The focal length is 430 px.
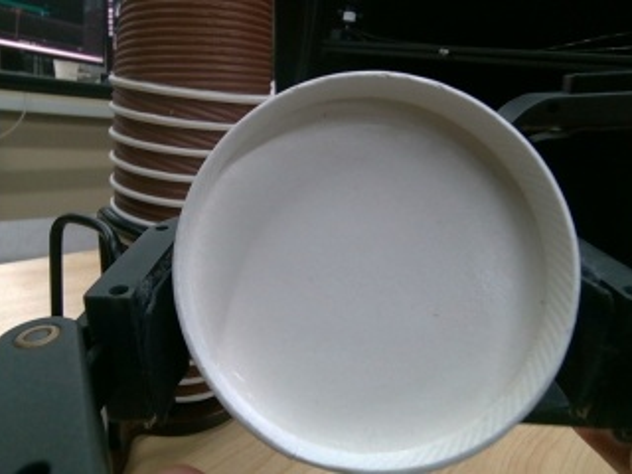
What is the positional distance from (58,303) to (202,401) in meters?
0.107

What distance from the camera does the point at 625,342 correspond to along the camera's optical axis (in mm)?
72

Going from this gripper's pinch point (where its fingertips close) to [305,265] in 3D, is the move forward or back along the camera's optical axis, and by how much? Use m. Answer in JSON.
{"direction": "back", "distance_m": 0.030}

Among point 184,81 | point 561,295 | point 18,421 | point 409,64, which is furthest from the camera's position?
point 409,64

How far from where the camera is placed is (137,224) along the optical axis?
0.741 ft

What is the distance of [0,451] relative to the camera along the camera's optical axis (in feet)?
0.156

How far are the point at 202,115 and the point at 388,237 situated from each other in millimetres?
155

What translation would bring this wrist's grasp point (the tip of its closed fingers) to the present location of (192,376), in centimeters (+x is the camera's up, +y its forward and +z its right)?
(-7.8, 14.8, -8.3)

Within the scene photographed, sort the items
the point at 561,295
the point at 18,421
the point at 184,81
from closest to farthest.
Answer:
1. the point at 18,421
2. the point at 561,295
3. the point at 184,81

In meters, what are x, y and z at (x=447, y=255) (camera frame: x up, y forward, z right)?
(-0.004, 0.084, 0.026)

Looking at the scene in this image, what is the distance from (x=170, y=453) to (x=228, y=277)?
216 mm

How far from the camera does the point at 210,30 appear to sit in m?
0.199

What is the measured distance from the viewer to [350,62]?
1.453 meters

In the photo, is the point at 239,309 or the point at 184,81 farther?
the point at 184,81

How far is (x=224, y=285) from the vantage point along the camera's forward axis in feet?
0.271

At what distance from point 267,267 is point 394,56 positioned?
1412 mm

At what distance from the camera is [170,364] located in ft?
0.271

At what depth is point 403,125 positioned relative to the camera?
0.280 feet

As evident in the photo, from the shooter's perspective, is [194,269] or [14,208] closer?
[194,269]

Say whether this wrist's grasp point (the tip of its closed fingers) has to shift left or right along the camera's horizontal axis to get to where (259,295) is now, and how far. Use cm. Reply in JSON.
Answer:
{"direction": "left", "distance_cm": 1.8}

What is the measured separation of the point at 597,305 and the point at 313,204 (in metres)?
0.054

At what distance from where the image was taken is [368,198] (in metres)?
0.085

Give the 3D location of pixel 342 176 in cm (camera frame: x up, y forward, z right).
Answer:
(1.2, 8.6, 0.5)

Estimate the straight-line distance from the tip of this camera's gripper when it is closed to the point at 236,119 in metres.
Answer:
0.133

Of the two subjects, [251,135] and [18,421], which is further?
[251,135]

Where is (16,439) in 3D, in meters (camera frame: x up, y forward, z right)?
(-0.024, 0.049, -0.035)
